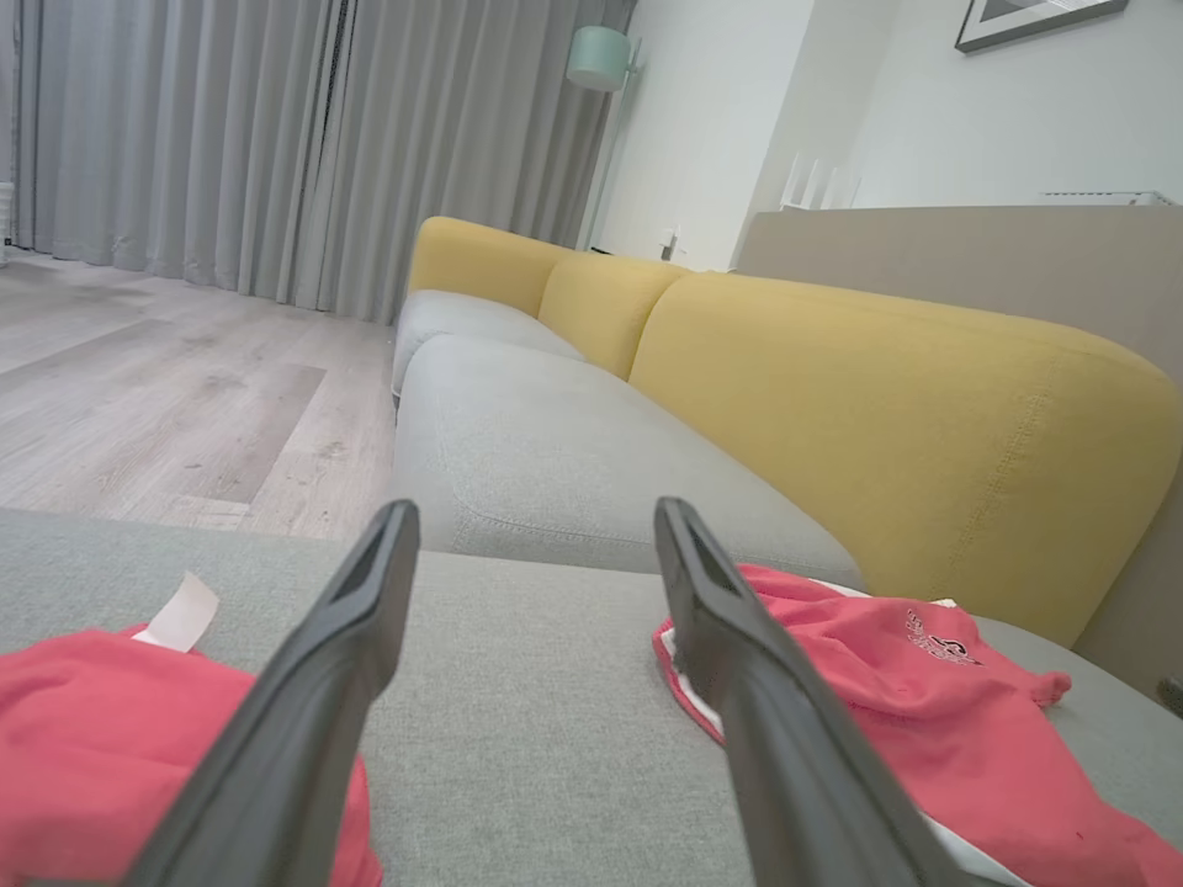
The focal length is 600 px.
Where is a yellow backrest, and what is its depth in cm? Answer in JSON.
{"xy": [967, 433], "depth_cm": 71.4}
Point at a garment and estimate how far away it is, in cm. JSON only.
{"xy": [945, 704], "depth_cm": 32.3}
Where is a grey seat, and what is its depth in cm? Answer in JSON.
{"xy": [540, 451], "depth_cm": 75.9}
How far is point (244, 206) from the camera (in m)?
3.18
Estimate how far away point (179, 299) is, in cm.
277.7
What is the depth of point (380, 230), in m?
3.36
